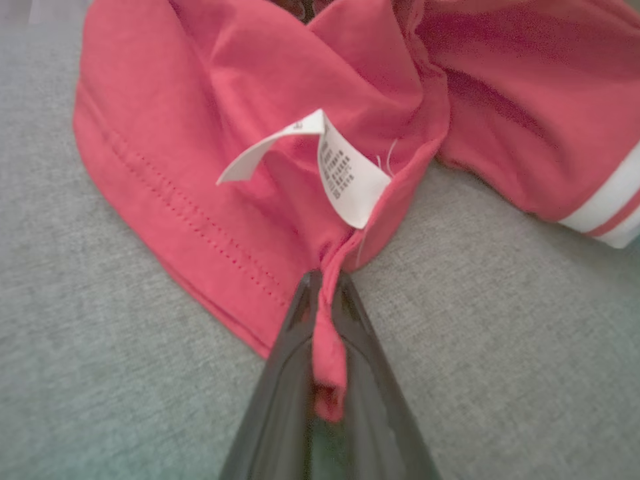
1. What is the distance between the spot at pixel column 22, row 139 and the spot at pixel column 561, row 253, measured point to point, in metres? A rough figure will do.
0.21 m
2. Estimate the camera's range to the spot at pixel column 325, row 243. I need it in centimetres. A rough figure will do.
10 cm
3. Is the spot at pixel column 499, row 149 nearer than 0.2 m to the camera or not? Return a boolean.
true
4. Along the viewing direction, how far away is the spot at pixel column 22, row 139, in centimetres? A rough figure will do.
12 cm
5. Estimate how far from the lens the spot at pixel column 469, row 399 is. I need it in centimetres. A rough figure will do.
9 cm
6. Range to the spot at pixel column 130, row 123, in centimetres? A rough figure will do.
11 cm
